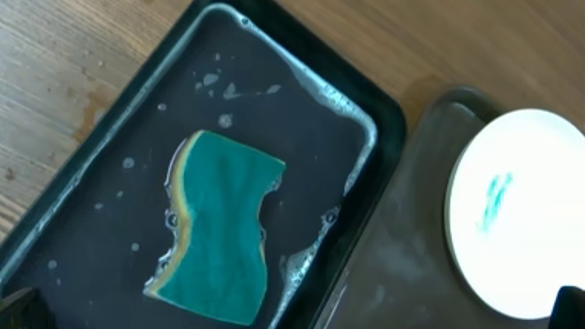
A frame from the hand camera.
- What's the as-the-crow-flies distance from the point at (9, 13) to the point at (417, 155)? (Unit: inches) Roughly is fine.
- It's about 13 inches.
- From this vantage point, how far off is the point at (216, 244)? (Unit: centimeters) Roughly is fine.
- Depth: 35 centimeters.
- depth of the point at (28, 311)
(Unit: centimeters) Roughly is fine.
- It's about 9 centimeters away.
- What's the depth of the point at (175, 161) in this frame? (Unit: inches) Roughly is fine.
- The point at (175, 161) sits about 14 inches away.
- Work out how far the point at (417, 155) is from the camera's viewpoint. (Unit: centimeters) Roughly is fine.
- Around 43 centimeters.
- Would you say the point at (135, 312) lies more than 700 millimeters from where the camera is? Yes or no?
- no
